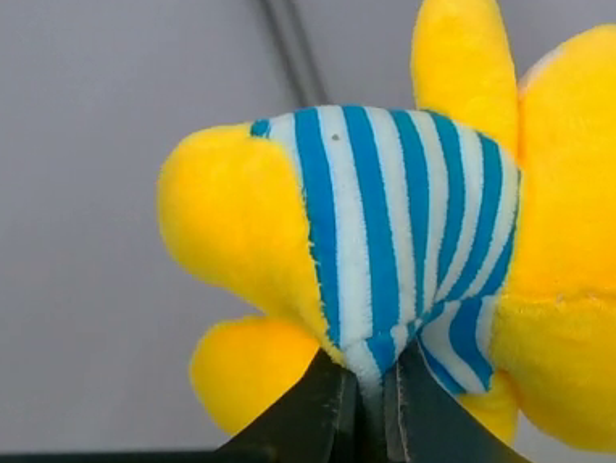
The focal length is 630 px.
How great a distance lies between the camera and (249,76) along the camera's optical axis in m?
0.522

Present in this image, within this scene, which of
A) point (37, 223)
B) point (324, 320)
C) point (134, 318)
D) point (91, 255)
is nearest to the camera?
point (324, 320)

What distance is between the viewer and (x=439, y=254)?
0.125m

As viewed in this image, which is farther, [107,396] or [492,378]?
[107,396]

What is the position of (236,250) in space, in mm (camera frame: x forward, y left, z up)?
(130, 14, -4)

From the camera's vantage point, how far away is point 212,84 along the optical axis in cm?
47.4

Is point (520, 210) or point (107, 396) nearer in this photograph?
point (520, 210)

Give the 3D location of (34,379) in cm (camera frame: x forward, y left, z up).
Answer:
(32.0, 13.4, -7.4)

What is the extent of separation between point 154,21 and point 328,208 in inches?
13.42

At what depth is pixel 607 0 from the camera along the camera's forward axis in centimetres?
48.3

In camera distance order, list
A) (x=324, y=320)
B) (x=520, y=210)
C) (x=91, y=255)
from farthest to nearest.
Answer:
1. (x=91, y=255)
2. (x=520, y=210)
3. (x=324, y=320)

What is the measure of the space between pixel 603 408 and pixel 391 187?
0.234 feet

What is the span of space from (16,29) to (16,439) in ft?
0.648

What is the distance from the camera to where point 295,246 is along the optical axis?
0.393ft

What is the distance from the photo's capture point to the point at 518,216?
13.6cm

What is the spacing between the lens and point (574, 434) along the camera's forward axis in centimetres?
14.3

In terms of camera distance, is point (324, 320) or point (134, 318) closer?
point (324, 320)

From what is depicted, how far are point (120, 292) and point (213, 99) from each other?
0.556 ft

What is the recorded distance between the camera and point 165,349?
41.2 centimetres

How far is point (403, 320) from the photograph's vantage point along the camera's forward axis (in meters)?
0.118

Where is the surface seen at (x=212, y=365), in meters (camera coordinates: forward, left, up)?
(0.149, 0.022, -0.032)

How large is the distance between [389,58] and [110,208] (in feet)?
1.024

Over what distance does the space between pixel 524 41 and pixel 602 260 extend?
0.447 meters
